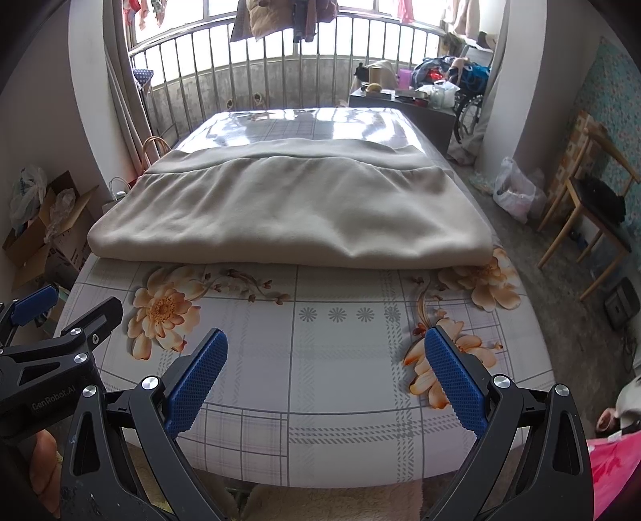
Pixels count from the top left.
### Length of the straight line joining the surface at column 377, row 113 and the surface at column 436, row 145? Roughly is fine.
70cm

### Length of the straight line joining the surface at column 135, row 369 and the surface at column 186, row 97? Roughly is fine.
232cm

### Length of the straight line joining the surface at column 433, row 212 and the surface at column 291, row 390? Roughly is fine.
24cm

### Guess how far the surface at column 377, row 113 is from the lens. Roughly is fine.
58cm

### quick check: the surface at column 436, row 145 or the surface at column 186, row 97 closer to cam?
the surface at column 436, row 145

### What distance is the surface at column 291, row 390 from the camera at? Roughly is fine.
17cm

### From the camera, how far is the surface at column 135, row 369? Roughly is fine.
16cm

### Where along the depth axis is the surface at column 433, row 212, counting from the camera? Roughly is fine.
27cm

